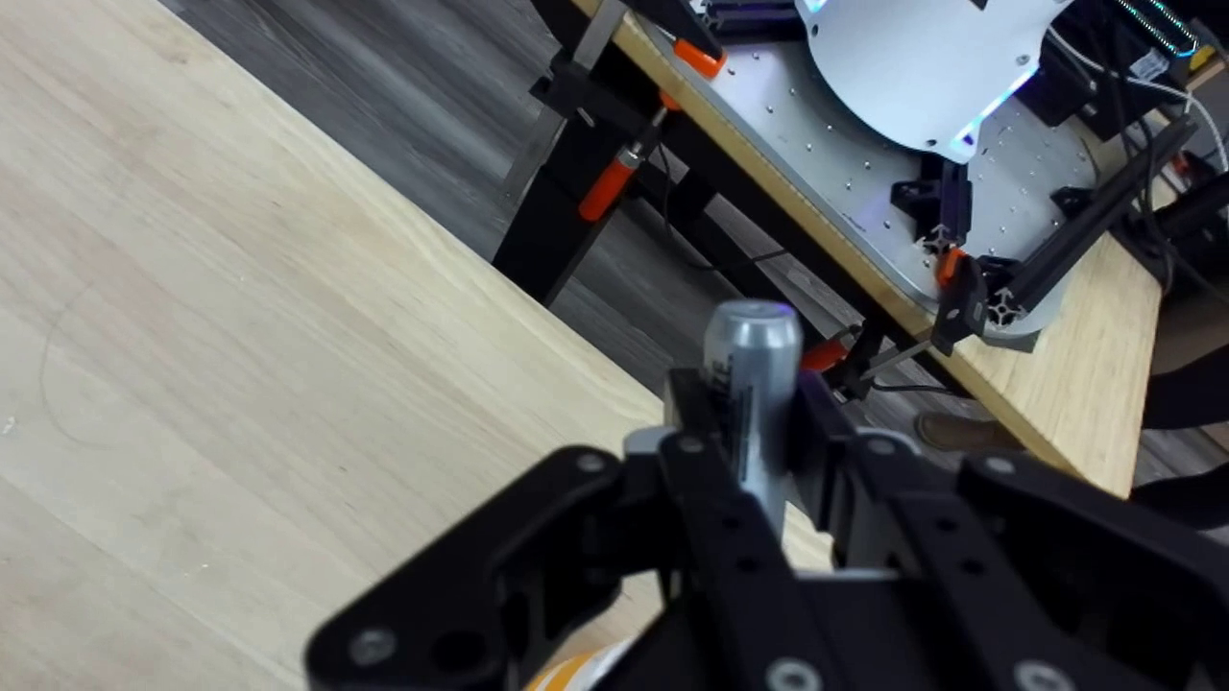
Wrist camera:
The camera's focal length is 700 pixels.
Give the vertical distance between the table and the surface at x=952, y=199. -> 3.2 cm
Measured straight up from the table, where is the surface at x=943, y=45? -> 10.0 cm
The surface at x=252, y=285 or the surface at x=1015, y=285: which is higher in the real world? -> The surface at x=1015, y=285
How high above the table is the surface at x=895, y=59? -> 7.5 cm
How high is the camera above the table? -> 28.7 cm
